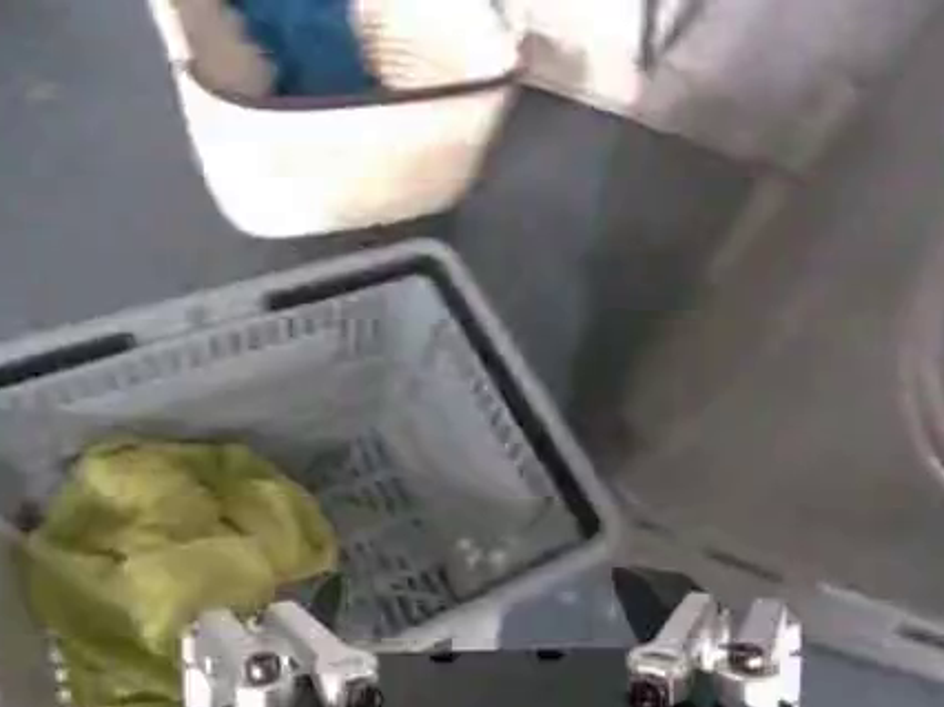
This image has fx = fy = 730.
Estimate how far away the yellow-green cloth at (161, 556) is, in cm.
55.3
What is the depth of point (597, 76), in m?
1.10
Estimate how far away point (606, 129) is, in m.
1.10
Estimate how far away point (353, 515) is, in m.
0.69
